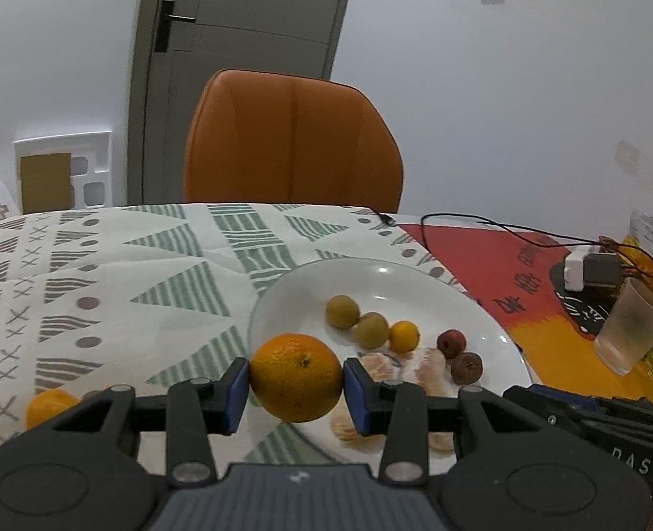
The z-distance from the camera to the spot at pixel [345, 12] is 137.8 centimetres.
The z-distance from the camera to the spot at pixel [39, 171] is 112.5 centimetres.
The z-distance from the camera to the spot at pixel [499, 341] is 26.8 centimetres.
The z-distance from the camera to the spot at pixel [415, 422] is 7.9 centimetres.
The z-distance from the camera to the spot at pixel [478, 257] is 49.8 centimetres.
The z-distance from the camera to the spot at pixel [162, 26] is 111.4 centimetres.
